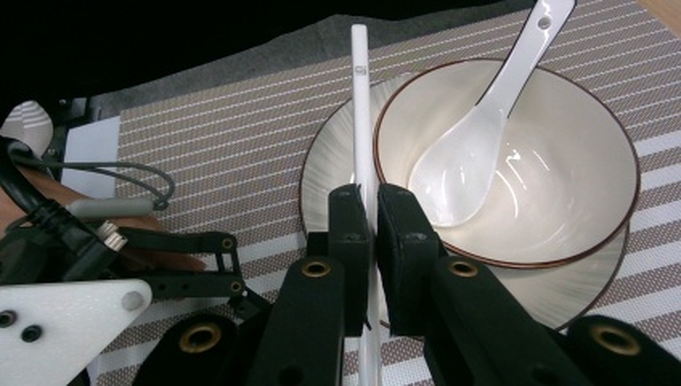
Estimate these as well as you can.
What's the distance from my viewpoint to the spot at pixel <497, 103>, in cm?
18.5 centimetres.

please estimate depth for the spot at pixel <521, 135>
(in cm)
19.3 centimetres.

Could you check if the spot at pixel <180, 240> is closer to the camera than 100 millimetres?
No.

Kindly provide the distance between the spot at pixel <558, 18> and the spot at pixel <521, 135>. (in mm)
59 millimetres.

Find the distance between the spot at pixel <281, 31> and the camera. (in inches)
43.5 inches.

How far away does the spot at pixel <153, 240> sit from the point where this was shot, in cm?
15.3 centimetres.

